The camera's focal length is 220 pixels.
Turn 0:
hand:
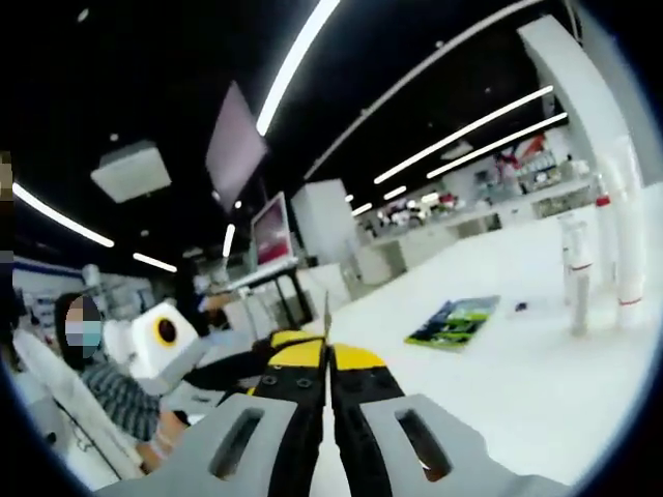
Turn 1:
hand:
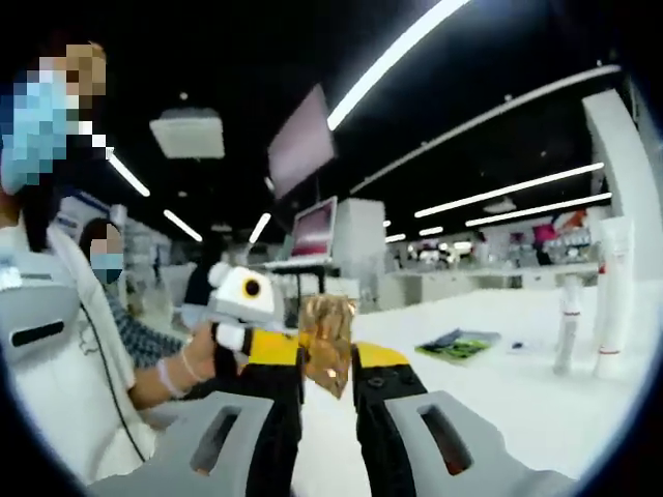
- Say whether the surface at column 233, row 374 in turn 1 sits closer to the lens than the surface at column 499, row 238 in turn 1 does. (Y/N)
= Y
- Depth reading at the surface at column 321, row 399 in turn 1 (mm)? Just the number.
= 214
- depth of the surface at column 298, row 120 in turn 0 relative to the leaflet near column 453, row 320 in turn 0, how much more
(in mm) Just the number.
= 2496
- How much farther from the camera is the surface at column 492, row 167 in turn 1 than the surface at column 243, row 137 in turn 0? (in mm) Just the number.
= 2382
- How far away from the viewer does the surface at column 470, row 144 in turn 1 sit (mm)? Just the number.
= 2636
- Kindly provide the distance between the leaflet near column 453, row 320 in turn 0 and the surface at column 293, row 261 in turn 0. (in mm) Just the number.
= 542
